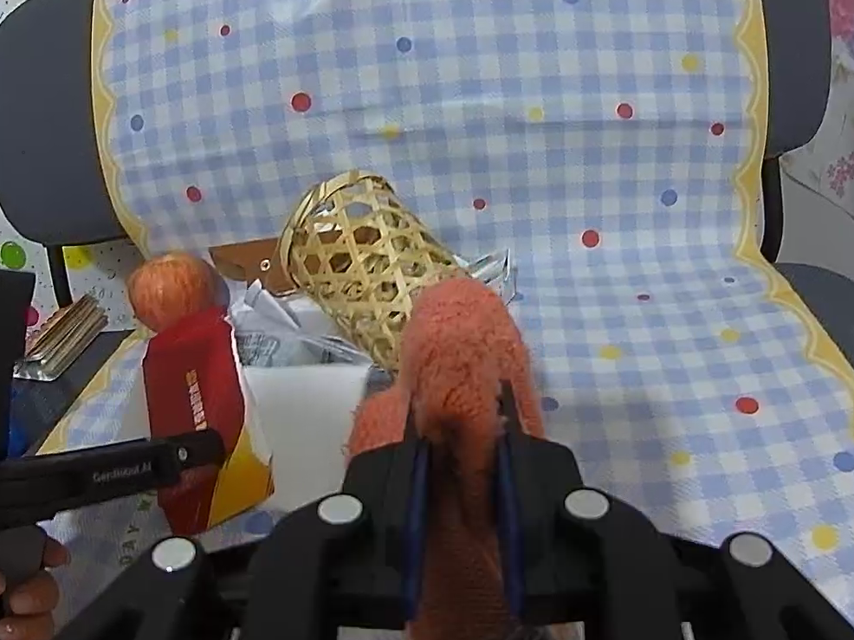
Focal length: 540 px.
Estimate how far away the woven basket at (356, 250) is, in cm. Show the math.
Real size ≈ 7.7 cm
Edge pixels: (323, 309), (416, 217)
Apparent size = √((416 - 323)² + (309 - 217)²) = 131 px
Distance from the camera = focal length × real size / apparent size = 540 × 7.7 / 131 = 31.7 cm
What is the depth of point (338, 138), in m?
0.396
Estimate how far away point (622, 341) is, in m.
0.350
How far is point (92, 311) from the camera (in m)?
0.439
